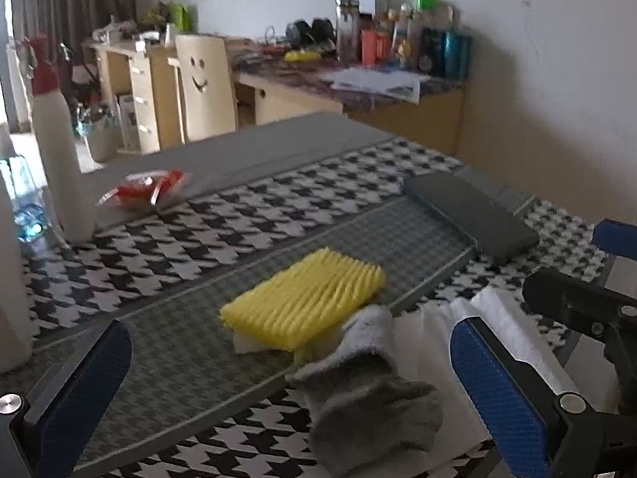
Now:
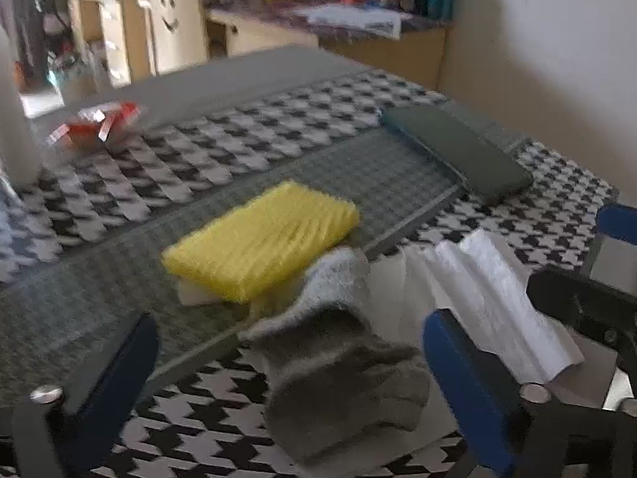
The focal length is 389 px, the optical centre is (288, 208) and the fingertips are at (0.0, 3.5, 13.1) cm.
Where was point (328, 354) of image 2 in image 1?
[362, 389]
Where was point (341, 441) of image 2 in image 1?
[371, 460]
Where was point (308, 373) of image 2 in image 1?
[346, 404]
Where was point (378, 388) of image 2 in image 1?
[401, 417]
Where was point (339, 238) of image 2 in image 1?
[368, 298]
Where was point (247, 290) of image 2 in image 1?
[296, 340]
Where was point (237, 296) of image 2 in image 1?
[287, 345]
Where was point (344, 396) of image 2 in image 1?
[373, 424]
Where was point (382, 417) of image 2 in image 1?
[404, 439]
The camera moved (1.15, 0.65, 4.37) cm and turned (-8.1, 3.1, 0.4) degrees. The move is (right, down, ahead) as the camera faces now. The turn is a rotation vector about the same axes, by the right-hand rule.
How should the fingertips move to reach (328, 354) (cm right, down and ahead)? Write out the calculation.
Match in image 1: (362, 389)
Lens distortion: too large to triangulate
Depth ≈ 14.6 cm
Right of the camera ≈ 1.6 cm
Down from the camera ≈ 5.8 cm
Offset = (right, down, depth) - fingertips = (1.6, 5.8, 14.6) - (0.0, 3.5, 13.1) = (1.6, 2.3, 1.5) cm
Between the fingers? no
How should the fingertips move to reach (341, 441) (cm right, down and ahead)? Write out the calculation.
Match in image 1: (371, 460)
Lens distortion: too large to triangulate
Depth ≈ 14.0 cm
Right of the camera ≈ 2.2 cm
Down from the camera ≈ 9.7 cm
Offset = (right, down, depth) - fingertips = (2.2, 9.7, 14.0) - (0.0, 3.5, 13.1) = (2.2, 6.2, 0.9) cm
Between the fingers? no
